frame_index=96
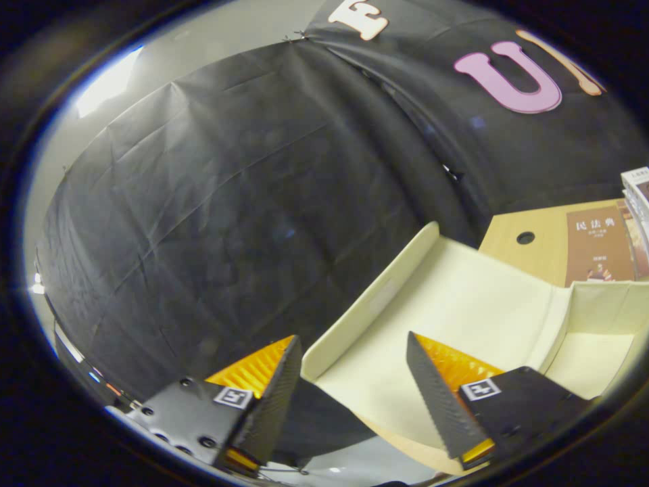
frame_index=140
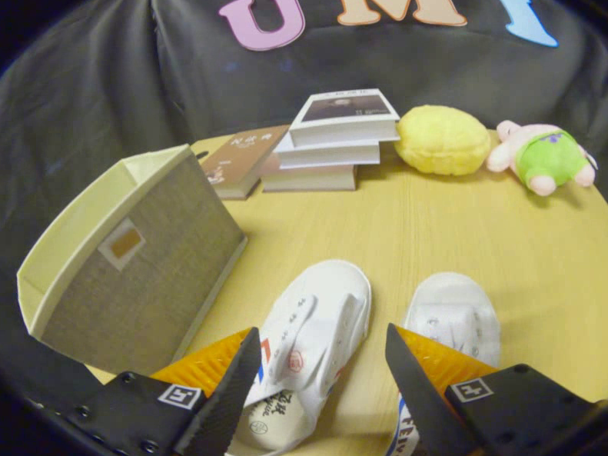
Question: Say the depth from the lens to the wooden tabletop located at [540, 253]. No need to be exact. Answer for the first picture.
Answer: 346 mm

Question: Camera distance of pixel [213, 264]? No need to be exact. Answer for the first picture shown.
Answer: 533 mm

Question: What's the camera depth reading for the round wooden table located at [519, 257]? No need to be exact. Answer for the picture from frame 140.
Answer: 223 mm

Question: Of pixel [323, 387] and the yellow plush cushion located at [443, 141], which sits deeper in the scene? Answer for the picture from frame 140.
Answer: the yellow plush cushion located at [443, 141]

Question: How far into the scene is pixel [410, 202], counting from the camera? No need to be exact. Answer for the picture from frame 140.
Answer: 341 mm

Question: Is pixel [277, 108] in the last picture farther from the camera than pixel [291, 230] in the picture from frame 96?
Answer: yes

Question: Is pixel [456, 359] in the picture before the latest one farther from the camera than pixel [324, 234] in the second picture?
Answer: no

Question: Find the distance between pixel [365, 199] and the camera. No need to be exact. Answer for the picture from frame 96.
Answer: 657 mm

